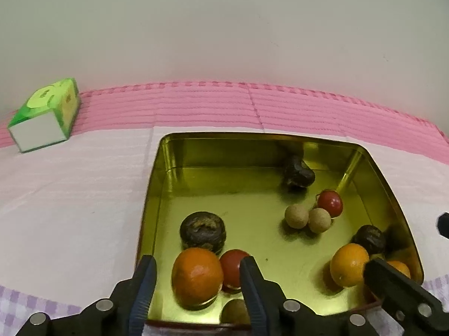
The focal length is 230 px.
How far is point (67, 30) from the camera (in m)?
0.30
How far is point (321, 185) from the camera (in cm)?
24.1
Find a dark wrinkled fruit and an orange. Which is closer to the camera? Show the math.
Dark wrinkled fruit: at (203, 231), depth ≈ 18.2 cm
Orange: at (197, 277), depth ≈ 14.4 cm
Comparison: 14.4 < 18.2
Answer: orange
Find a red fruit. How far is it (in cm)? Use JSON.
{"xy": [233, 266], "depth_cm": 16.1}
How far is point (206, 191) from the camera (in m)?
0.24
